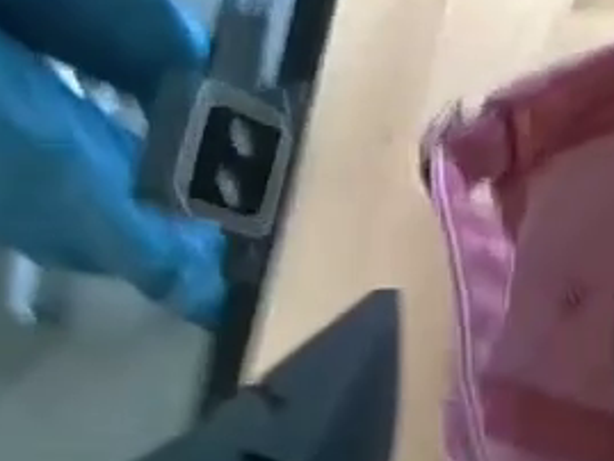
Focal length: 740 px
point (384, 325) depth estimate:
91 mm.
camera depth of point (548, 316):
206 mm.
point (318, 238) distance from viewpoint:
285 mm.
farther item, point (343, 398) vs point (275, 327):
Point (275, 327).
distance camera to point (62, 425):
1683 mm.
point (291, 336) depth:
283 mm.
